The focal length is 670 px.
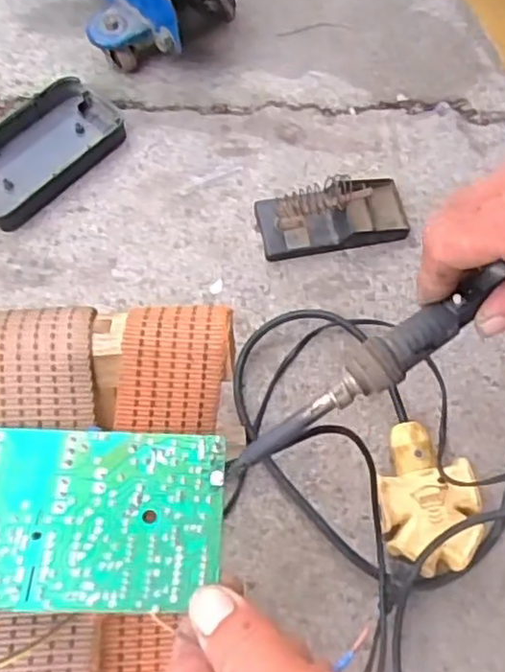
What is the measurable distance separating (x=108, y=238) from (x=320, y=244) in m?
0.207

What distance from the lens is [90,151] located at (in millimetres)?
667

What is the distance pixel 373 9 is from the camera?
2.531ft

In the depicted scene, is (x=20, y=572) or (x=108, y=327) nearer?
(x=20, y=572)

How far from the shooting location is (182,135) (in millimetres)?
698

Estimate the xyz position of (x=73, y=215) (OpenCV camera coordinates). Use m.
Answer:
(-0.176, -0.121, 0.666)

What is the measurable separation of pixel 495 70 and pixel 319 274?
1.145 ft

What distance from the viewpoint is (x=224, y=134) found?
0.700 meters

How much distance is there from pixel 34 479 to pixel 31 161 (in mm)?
487

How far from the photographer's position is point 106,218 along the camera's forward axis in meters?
0.666

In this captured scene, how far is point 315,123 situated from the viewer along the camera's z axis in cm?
70.5

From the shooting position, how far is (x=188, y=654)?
0.836 feet

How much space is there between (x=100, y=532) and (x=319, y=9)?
0.690 m

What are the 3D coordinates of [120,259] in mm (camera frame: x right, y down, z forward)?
(-127, -76, 654)

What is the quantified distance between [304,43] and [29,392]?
581 millimetres

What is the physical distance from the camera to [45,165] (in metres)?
0.688

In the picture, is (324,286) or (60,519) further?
(324,286)

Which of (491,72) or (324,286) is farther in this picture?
(491,72)

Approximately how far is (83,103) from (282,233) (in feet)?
0.839

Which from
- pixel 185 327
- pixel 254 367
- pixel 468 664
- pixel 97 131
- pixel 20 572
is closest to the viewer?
pixel 20 572

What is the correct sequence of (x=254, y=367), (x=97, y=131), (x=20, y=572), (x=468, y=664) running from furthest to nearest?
(x=97, y=131)
(x=254, y=367)
(x=468, y=664)
(x=20, y=572)

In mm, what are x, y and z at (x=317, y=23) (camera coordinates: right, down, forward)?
(76, -370, 753)

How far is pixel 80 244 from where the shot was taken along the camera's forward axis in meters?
0.655
